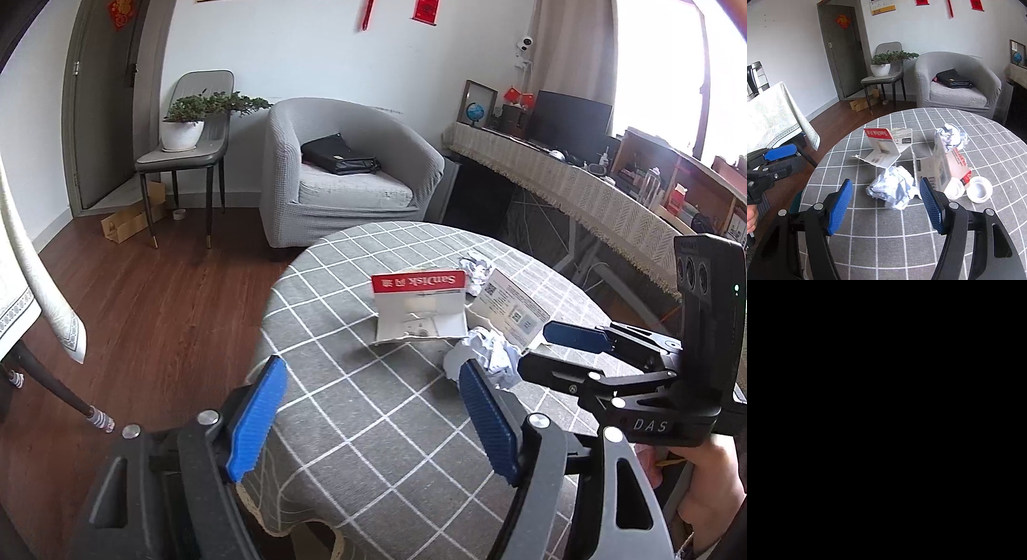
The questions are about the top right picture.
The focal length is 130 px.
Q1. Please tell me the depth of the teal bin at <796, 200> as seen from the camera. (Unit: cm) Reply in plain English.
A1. About 44.1 cm.

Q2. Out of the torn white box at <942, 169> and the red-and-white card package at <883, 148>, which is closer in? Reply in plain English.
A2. The torn white box is nearer the lens.

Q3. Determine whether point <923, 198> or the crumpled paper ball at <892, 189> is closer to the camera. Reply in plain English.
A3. Point <923, 198> is closest.

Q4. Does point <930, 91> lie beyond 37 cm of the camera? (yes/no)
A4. Yes

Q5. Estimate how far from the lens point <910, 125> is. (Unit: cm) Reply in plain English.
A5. Around 30.0 cm.

